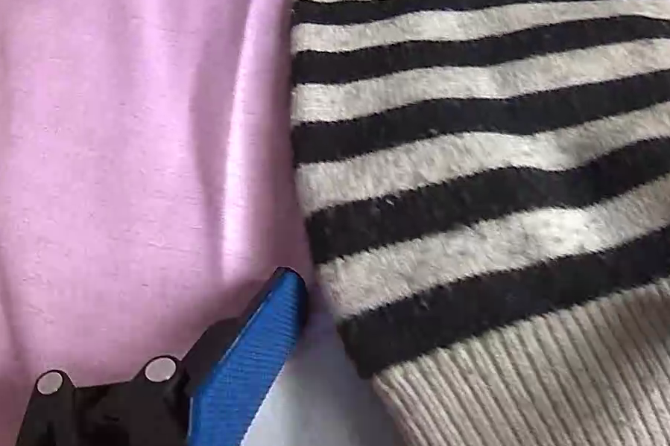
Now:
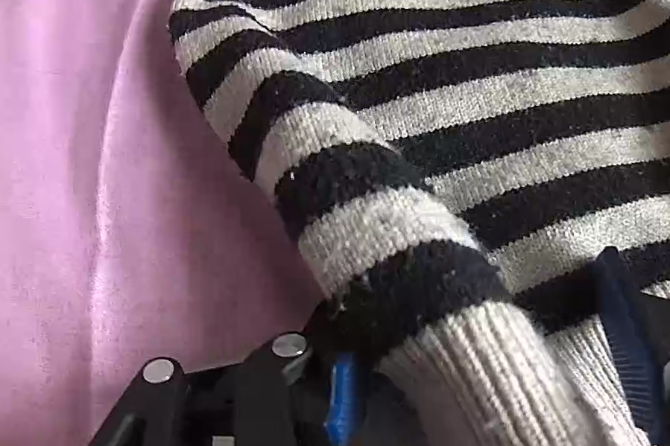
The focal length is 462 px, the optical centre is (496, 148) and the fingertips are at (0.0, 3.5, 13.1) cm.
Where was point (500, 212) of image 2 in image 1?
[633, 158]
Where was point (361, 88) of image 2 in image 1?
[496, 47]
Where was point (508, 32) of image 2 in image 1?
[624, 7]
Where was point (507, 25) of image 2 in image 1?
[622, 1]
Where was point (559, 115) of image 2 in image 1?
out of view
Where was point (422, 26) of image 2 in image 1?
out of view
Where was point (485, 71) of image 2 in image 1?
[608, 38]
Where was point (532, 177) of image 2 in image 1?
[657, 131]
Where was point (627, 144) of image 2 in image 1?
out of view
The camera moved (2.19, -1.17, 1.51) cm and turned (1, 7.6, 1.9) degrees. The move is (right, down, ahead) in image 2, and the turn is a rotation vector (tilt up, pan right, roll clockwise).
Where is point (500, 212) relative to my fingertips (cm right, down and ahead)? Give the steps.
Same point in image 1: (633, 158)
Lens distortion: small
With the camera's turn undone = (633, 158) rotated by (-1, -7.6, -1.9) degrees = (569, 162)
Disparity in x = 569 - 500 = 69 px
Pixels from centre = 569 - 496 = 73 px
Depth = (focal length * move right - pixels from centre * move ahead) / disparity = (462 * 2.19 - 73 * 1.51) / 69 = (1011.78 - 110.23) / 69 = 901.55 / 69 = 13.1 cm
Right of the camera = (x - centre x) * depth / focal length = (500 - 496) * 13.1 / 462 = 0.1 cm
Down from the camera = (y - centre y) * depth / focal length = (212 - 148) * 13.1 / 462 = 1.8 cm
Offset = (right, down, depth) - fingertips = (0.1, 1.8, 13.1) - (0.0, 3.5, 13.1) = (0.1, -1.7, 0.0) cm
Between the fingers? maybe
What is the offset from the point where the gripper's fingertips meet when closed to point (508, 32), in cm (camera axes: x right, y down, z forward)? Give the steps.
Same point in image 1: (624, 7)
Lens distortion: too large to triangulate
Estimated depth: about 17.1 cm
Right of the camera = (x - centre x) * depth / focal length = (508 - 496) * 17.1 / 462 = 0.4 cm
Down from the camera = (y - centre y) * depth / focal length = (32 - 148) * 17.1 / 462 = -4.3 cm
Offset = (right, down, depth) - fingertips = (0.4, -4.3, 17.1) - (0.0, 3.5, 13.1) = (0.4, -7.8, 4.0) cm
Between the fingers? no
